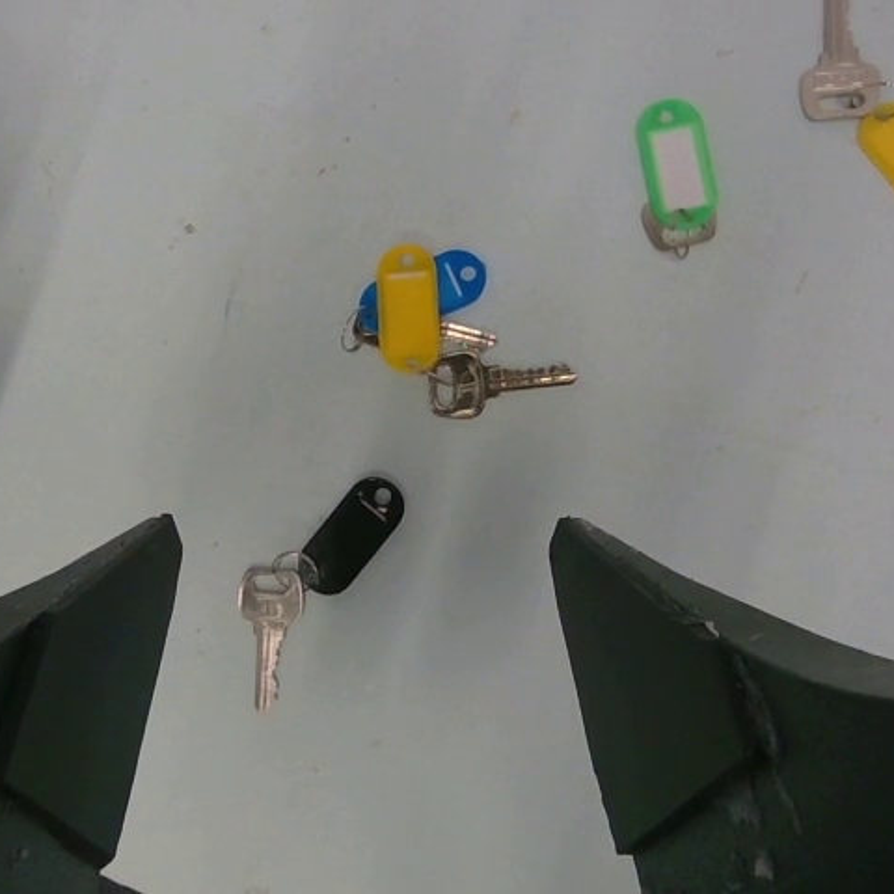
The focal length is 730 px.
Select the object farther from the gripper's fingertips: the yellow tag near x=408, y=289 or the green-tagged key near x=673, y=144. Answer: the green-tagged key
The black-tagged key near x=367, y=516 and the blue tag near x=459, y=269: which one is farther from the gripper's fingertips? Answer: the blue tag
